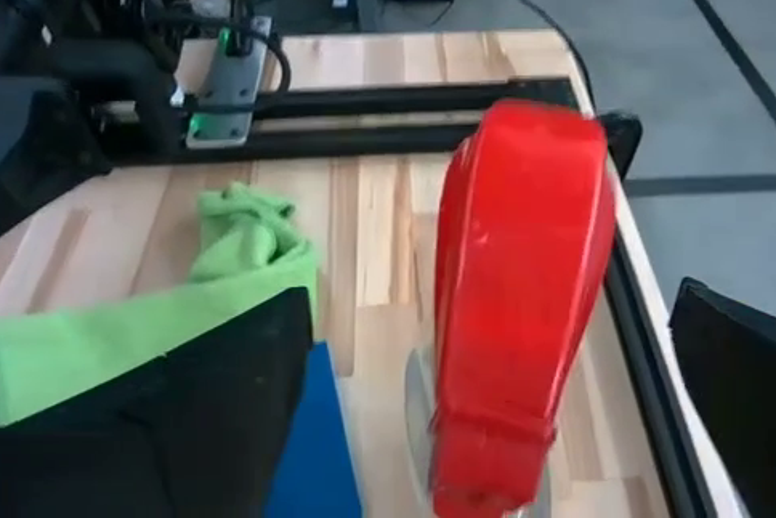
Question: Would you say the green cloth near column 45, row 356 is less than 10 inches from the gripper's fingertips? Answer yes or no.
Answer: no

